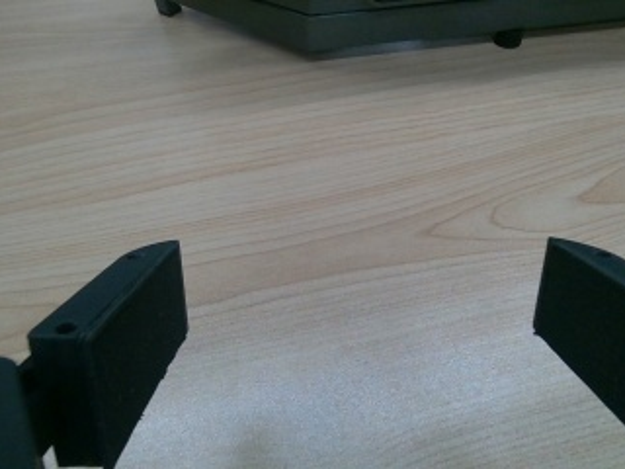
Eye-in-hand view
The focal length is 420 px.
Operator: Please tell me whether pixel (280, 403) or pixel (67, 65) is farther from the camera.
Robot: pixel (67, 65)
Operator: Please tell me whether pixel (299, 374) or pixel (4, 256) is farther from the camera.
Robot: pixel (4, 256)
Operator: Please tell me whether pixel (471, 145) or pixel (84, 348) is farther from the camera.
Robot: pixel (471, 145)
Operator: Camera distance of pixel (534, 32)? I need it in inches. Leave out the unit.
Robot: 10.3
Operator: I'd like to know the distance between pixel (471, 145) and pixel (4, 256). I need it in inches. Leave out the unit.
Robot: 8.2
